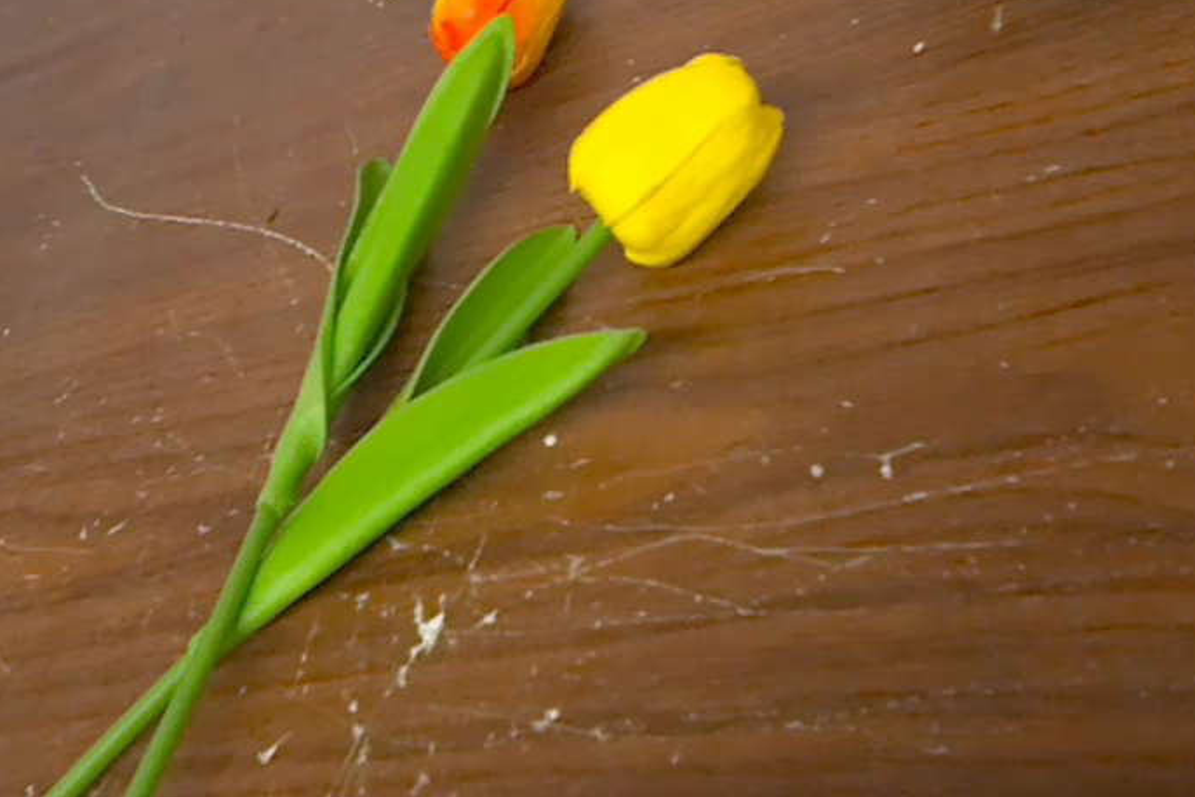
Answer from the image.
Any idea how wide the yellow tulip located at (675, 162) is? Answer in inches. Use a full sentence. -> Width-wise, the yellow tulip located at (675, 162) comes in at 1.7 inches.
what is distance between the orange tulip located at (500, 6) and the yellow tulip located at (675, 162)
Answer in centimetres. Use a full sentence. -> A string stretched from the orange tulip located at (500, 6) to the yellow tulip located at (675, 162) would measure 9.5 centimetres.
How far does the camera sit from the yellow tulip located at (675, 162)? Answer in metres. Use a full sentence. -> The depth of the yellow tulip located at (675, 162) is 0.247 metres.
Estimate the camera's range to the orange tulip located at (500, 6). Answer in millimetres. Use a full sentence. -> The range from the camera to the orange tulip located at (500, 6) is 323 millimetres.
